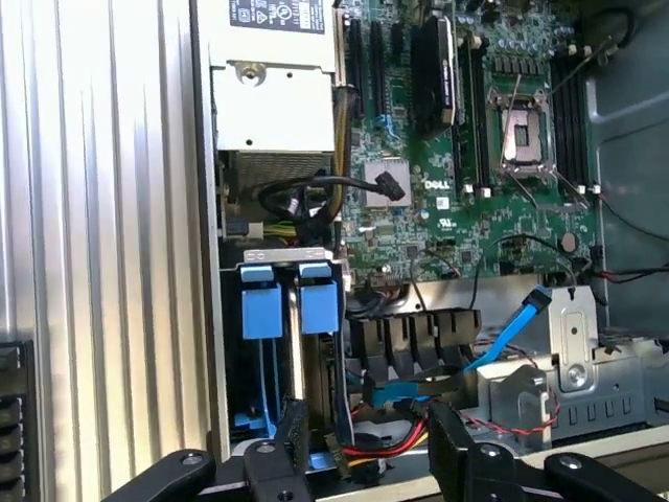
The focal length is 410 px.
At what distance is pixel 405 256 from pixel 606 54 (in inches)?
12.17

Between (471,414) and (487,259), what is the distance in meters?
0.163

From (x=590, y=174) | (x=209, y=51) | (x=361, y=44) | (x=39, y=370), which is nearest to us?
(x=209, y=51)

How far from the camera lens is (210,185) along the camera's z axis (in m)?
0.203

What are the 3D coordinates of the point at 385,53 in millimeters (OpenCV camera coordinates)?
(49, -194, 392)

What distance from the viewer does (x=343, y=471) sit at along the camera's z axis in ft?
0.701

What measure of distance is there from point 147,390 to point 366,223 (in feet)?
0.799

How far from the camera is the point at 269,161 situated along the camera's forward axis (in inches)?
9.35

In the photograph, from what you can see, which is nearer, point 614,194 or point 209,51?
point 209,51

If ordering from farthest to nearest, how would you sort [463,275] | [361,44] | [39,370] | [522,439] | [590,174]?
[590,174]
[463,275]
[361,44]
[39,370]
[522,439]

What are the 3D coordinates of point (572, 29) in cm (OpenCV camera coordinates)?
(25.9, -24.6, 44.2)

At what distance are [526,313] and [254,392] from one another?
0.634ft

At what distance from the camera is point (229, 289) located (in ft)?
0.731

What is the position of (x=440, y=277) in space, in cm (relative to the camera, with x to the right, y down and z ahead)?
(10.5, 2.1, 40.3)

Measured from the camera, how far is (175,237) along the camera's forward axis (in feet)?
1.194

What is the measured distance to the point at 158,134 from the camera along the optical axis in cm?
36.3

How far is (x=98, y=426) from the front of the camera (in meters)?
0.344

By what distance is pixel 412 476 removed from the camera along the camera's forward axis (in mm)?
247

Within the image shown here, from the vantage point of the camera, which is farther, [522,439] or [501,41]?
[501,41]

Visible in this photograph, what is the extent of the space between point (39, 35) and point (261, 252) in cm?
30.2

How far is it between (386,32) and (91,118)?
0.279 m

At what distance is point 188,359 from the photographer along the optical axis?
0.365 metres

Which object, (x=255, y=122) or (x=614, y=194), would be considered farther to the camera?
(x=614, y=194)
